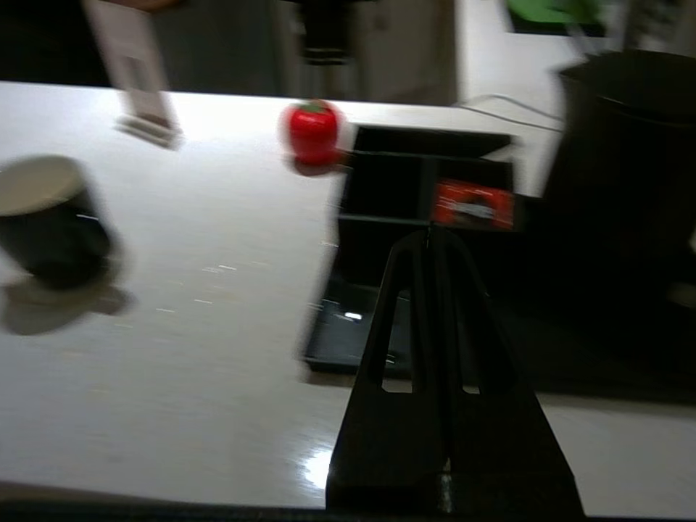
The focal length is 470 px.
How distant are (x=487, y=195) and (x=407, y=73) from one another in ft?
4.696

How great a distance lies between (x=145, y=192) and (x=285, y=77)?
4.906ft

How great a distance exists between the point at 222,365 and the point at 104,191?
33.3cm

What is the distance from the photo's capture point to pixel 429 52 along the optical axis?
5.614ft

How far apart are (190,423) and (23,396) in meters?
0.136

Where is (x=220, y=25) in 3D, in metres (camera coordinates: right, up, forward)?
(-0.455, 0.846, 1.727)

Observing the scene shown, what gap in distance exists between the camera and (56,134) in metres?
0.709

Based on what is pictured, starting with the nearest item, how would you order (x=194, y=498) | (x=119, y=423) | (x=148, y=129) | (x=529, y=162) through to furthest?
(x=194, y=498)
(x=119, y=423)
(x=529, y=162)
(x=148, y=129)

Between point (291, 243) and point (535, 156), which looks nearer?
point (291, 243)

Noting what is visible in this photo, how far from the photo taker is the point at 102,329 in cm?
41.5

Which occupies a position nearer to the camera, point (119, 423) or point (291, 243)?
point (119, 423)

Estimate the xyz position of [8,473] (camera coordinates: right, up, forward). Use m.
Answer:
(-0.220, -0.139, 0.324)

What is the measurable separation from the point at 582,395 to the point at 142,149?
607 millimetres

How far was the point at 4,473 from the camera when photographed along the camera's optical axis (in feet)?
1.064

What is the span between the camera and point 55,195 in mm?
405

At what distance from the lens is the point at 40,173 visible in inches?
16.81

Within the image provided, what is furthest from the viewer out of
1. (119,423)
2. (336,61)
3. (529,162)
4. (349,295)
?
(336,61)

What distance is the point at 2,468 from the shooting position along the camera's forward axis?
0.328m

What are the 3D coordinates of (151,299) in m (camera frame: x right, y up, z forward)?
(-0.175, -0.035, 0.438)

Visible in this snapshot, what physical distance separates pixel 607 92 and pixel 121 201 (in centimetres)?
51.2

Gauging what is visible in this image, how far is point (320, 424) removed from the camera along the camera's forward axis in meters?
0.326

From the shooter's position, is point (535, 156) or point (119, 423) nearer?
point (119, 423)

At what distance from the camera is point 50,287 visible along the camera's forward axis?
0.447 meters
